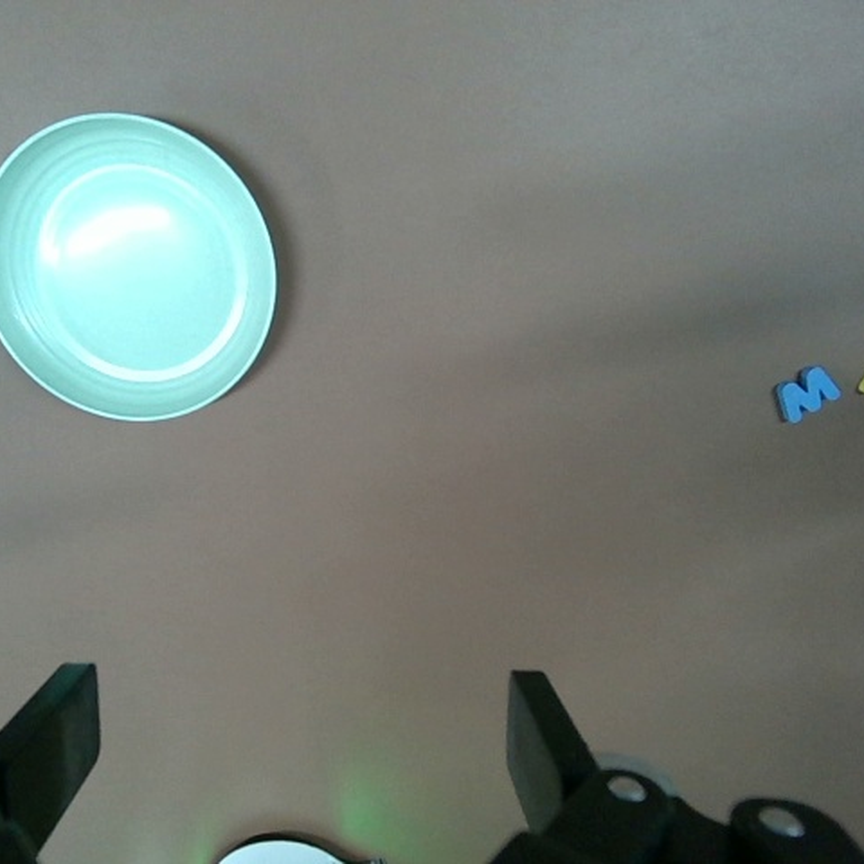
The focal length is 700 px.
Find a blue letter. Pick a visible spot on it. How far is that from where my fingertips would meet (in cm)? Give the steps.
Where the fingertips would meet: at (303, 703), depth: about 16.4 cm
Blue letter: at (803, 395), depth: about 50.5 cm
Forward = object depth - fingertip depth = 50.5 - 16.4 = 34.1 cm
Right of the fingertips: about 34.3 cm
Down from the fingertips: about -9.5 cm
Total distance = sqrt(forward^2 + right^2 + down^2) = sqrt(34.1^2 + 34.3^2 + (-9.5)^2) = 49.3 cm
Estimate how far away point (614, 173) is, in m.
0.461
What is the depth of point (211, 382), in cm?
49.3
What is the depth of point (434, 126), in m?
0.452
